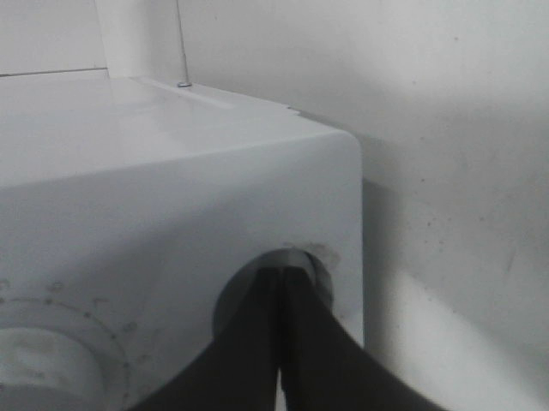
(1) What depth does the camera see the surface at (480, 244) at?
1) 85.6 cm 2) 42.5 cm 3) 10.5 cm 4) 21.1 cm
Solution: 3
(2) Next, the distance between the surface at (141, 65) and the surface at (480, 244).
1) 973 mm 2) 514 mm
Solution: 2
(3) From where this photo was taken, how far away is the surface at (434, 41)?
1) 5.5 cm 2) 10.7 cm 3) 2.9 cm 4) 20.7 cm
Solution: 2
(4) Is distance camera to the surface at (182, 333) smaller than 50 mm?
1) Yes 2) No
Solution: 2
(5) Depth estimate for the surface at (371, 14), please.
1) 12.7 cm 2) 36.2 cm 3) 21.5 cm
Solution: 1
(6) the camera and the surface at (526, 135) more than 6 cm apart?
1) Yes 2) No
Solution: 1
